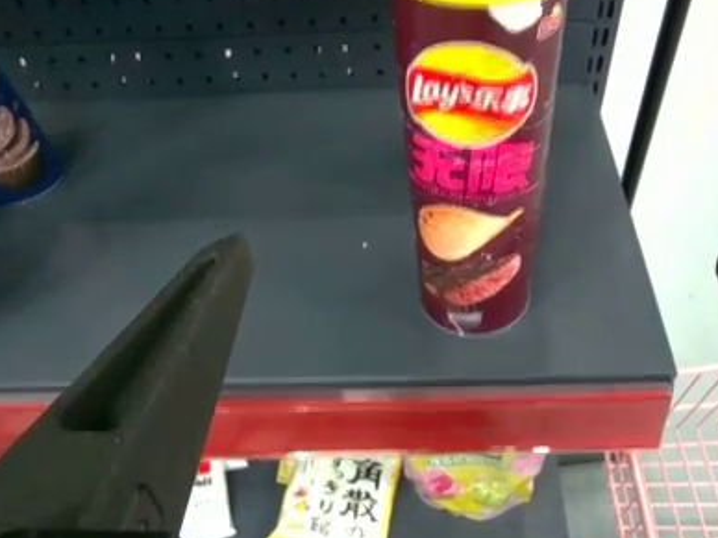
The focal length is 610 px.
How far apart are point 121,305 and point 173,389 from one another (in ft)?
1.09

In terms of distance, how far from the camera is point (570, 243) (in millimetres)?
385

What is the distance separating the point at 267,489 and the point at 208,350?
687mm

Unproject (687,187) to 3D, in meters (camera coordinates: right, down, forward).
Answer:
(0.967, -0.240, 1.687)

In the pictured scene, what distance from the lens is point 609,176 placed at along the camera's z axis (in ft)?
1.38

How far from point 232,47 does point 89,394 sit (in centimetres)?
49.1

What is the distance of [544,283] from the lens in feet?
1.20

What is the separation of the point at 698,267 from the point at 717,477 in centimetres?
63.7

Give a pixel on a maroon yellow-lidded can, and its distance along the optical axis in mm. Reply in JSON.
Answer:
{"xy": [474, 146], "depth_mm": 244}

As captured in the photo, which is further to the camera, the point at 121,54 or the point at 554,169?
the point at 121,54

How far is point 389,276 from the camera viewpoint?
0.39 m

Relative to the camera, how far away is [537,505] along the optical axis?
67.5cm

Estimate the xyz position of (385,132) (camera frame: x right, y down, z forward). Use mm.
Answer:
(23, -110, 495)

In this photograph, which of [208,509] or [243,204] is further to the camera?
[208,509]

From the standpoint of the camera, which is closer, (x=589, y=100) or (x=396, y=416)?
(x=396, y=416)

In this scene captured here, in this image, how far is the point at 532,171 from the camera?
260mm

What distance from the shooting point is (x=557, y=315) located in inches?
13.71

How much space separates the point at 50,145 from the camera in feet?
1.64
